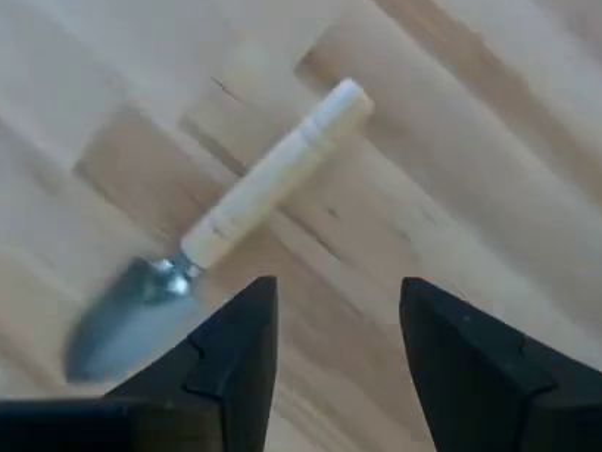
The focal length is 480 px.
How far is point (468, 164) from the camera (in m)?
0.205
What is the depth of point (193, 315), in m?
0.208
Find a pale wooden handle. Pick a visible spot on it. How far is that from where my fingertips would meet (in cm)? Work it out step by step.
Where the fingertips would meet: at (349, 293), depth ≈ 10.9 cm
Pale wooden handle: at (290, 161), depth ≈ 20.1 cm
Forward = object depth - fingertip depth = 20.1 - 10.9 = 9.2 cm
Right of the fingertips ≈ -1.6 cm
Down from the fingertips ≈ -4.0 cm
Straight-line distance = √(forward² + right² + down²) = √(9.2² + (-1.6)² + (-4.0)²) = 10.2 cm
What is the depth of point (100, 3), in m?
0.189
